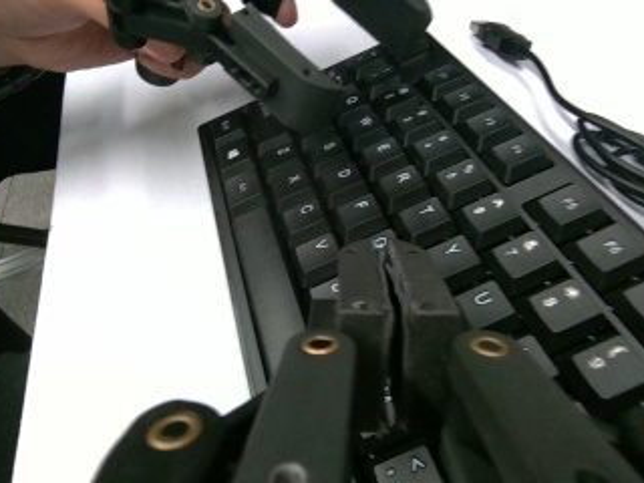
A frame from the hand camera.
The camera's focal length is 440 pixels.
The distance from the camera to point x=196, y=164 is nine inches.
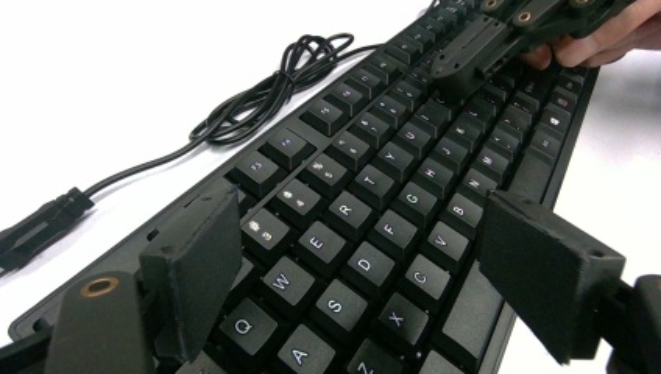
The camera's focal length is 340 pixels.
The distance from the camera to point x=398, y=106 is seven inches.
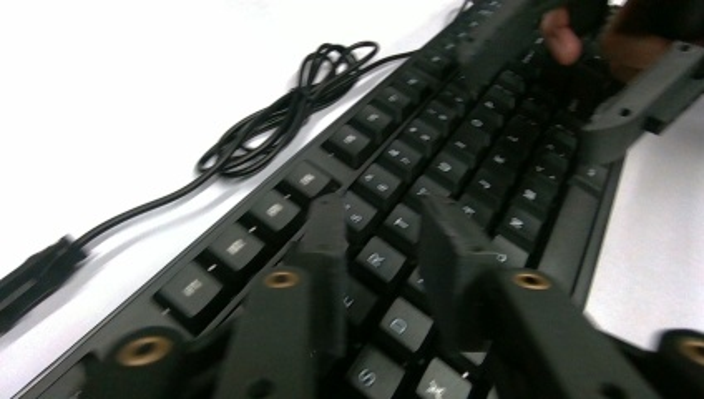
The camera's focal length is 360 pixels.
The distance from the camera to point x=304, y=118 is seven inches.
